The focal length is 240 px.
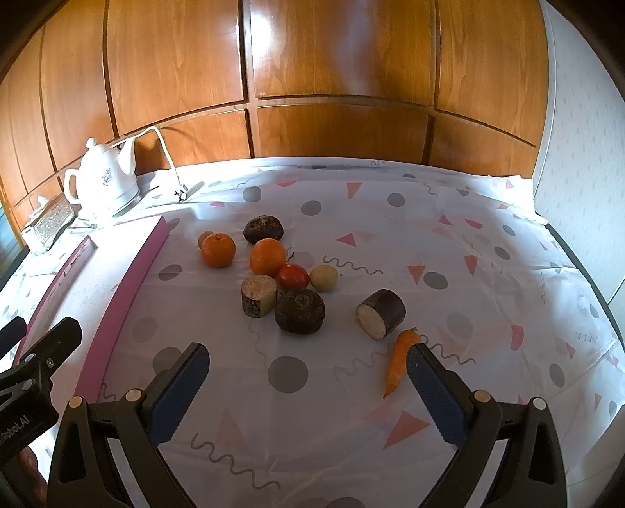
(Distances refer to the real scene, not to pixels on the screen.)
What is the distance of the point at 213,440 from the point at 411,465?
135mm

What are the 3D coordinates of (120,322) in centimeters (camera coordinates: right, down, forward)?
(-19.2, 5.1, 18.8)

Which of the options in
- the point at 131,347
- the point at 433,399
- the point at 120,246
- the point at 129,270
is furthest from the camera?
the point at 120,246

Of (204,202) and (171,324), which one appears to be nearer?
(171,324)

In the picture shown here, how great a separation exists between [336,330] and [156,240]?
0.262m

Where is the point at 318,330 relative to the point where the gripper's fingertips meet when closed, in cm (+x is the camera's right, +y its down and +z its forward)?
(0.8, 1.3, 7.1)

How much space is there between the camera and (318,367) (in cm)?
17.4

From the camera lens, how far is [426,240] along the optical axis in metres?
0.297

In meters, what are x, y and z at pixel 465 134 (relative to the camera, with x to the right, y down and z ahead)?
(0.364, -0.319, 0.398)

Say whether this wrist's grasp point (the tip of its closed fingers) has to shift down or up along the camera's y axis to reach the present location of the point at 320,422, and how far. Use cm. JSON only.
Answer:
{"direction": "down", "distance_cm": 6.6}

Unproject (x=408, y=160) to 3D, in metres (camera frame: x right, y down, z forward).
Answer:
(0.227, -0.252, 0.464)

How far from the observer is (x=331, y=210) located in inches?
13.60

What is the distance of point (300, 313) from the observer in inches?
7.49

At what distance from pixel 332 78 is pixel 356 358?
482 millimetres

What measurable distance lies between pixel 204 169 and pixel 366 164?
1.138 feet

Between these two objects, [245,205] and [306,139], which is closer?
[245,205]

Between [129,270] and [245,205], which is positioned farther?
[245,205]

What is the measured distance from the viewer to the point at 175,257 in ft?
0.898

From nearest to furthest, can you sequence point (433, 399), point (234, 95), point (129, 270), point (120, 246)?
point (433, 399) → point (129, 270) → point (120, 246) → point (234, 95)

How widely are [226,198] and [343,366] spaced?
32.0 centimetres

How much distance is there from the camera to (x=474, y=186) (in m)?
0.428

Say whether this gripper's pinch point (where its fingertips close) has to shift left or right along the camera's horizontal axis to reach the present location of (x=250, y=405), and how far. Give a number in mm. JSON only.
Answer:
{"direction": "left", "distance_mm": 42}

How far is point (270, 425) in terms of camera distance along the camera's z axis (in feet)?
0.455

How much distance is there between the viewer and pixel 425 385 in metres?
0.084

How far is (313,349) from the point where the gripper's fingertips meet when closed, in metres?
0.063

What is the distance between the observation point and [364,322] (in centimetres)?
19.4
